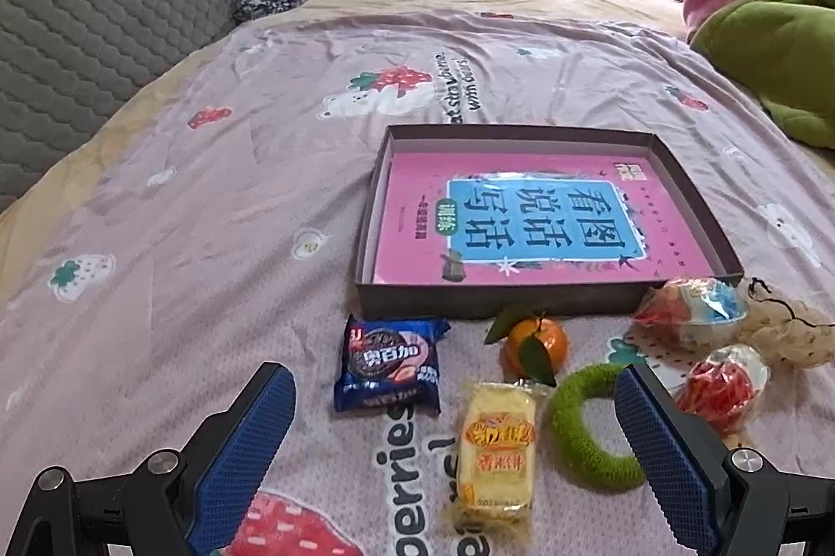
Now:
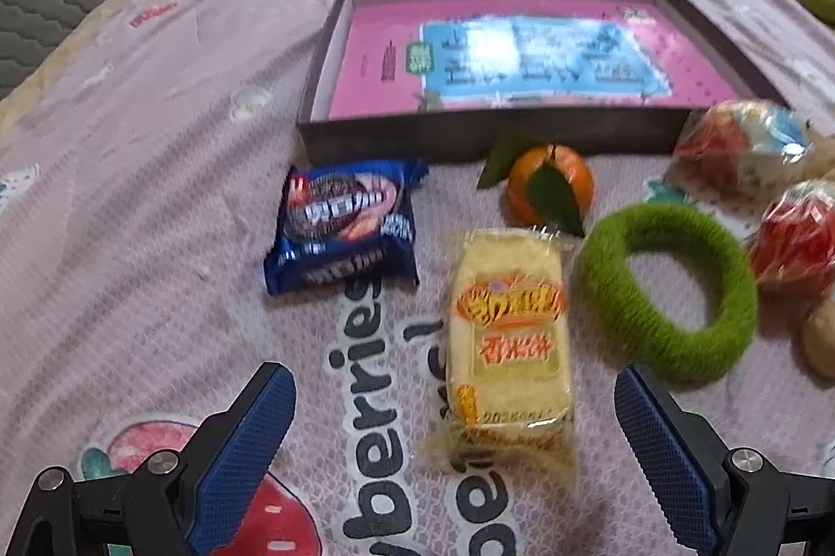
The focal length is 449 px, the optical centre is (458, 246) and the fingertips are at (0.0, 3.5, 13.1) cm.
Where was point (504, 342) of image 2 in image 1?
[493, 458]
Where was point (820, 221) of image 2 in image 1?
[727, 380]
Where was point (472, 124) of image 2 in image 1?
[485, 293]
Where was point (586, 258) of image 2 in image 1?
[553, 404]
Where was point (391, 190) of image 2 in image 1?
[424, 345]
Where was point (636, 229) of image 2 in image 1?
[592, 384]
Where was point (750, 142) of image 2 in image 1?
[690, 315]
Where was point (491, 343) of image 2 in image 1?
[486, 458]
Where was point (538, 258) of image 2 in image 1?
[520, 405]
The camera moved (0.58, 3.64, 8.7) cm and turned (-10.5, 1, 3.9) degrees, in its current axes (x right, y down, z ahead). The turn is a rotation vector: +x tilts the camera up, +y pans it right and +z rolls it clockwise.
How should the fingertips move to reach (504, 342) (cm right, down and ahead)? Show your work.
Same point in image 1: (493, 458)
Lens distortion: too large to triangulate
Depth by eye ≈ 13.7 cm
Right of the camera = (x − centre x) × depth ÷ focal length = (504 − 458) × 13.7 ÷ 449 = 1.4 cm
Down from the camera = (y − centre y) × depth ÷ focal length = (342 − 246) × 13.7 ÷ 449 = 2.9 cm
From the fingertips = (right, down, depth) − fingertips = (1.4, 2.9, 13.7) − (0.0, 3.5, 13.1) = (1.4, -0.6, 0.6) cm
Between the fingers? maybe
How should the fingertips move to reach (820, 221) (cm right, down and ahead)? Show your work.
Same point in image 1: (727, 380)
Lens distortion: too large to triangulate
Depth by eye ≈ 13.7 cm
Right of the camera ≈ 14.6 cm
Down from the camera ≈ -1.0 cm
From the fingertips = (right, down, depth) − fingertips = (14.6, -1.0, 13.7) − (0.0, 3.5, 13.1) = (14.6, -4.5, 0.6) cm
Between the fingers? no
